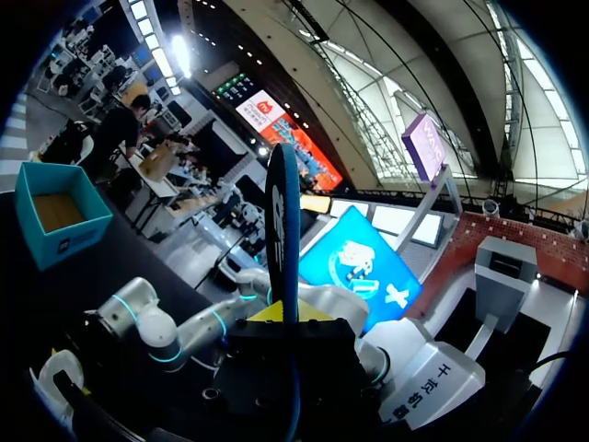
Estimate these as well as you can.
Operator: Give me the depth of point (181,350). I need it in cm.
Robot: 36 cm
Operator: how far point (329,160) from point (348,235)
I need it in cm.
Robot: 614 cm
Operator: Roughly how far is point (349,273) from point (353,315) in the actual scene, in cm?
Robot: 113 cm
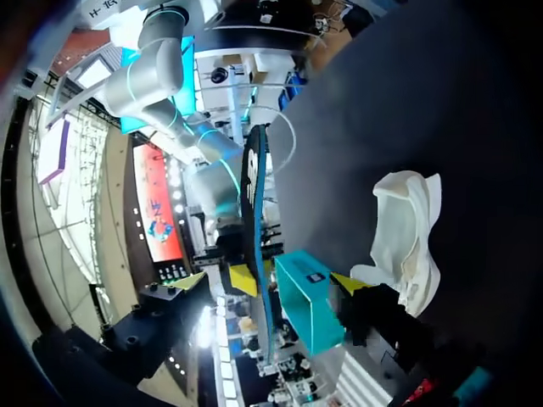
Operator: Give me the depth of point (133,167). I need it in cm.
Robot: 515 cm
Operator: how far point (165,305) from point (251,58)
I need it in cm.
Robot: 224 cm
Operator: Roughly how far is point (133,167) from point (409,123) in the actual scene, in cm?
Robot: 738 cm
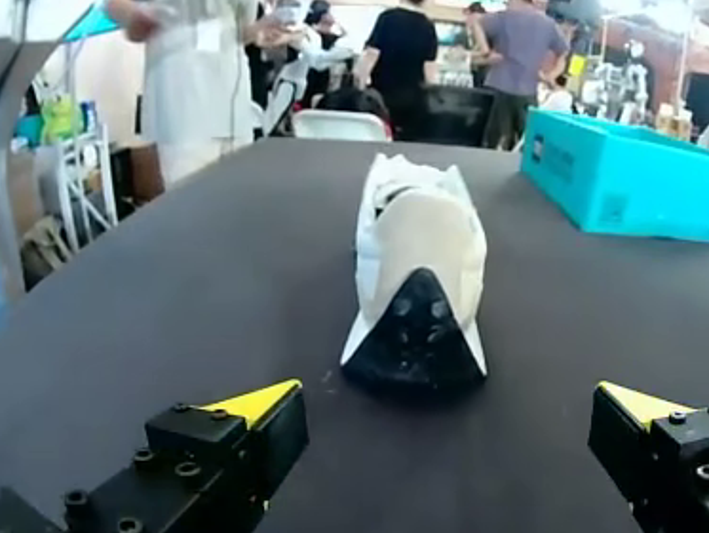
Operator: Give me the depth of point (367,233). I need it in cm.
Robot: 25 cm
Operator: how far point (367,233) from point (449,275)
I need it in cm.
Robot: 6 cm
Operator: Roughly how far is point (540,50) from point (607,332) in the actual scene, in cm?
Robot: 276 cm
